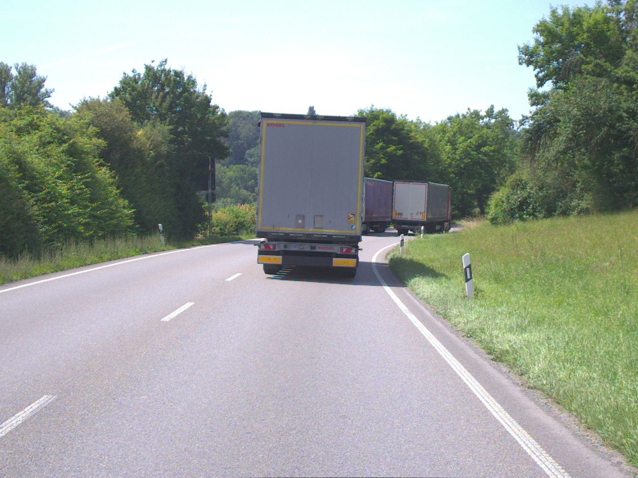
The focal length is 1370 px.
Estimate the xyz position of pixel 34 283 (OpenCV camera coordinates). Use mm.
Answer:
(-5652, 879, 27254)

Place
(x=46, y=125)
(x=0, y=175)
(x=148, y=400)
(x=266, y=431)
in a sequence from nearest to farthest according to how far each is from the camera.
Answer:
(x=266, y=431)
(x=148, y=400)
(x=0, y=175)
(x=46, y=125)

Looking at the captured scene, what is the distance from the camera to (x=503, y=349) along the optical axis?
1545 cm

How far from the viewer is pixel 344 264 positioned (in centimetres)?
3172

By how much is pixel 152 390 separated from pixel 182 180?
52922 millimetres

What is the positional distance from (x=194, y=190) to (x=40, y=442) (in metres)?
59.1

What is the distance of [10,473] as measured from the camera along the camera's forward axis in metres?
8.18

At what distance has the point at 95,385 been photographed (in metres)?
12.2

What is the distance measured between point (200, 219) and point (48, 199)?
30145mm

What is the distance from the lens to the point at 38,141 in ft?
138

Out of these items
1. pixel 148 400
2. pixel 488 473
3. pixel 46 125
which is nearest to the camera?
pixel 488 473

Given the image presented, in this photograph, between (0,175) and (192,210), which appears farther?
(192,210)

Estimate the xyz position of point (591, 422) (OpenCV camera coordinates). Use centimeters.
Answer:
(201, 134, 1002)

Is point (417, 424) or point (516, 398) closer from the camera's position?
point (417, 424)

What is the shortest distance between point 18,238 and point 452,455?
93.7 feet

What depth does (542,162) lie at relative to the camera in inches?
2927

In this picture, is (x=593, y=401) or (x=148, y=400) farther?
(x=148, y=400)

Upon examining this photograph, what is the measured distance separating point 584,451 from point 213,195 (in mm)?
64243

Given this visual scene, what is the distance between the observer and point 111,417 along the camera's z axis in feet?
33.8

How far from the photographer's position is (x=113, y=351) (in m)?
15.0

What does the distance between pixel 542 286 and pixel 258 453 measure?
1956 centimetres

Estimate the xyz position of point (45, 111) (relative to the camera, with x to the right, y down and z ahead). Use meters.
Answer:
(-9.62, -4.45, 48.15)

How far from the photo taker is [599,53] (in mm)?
78355
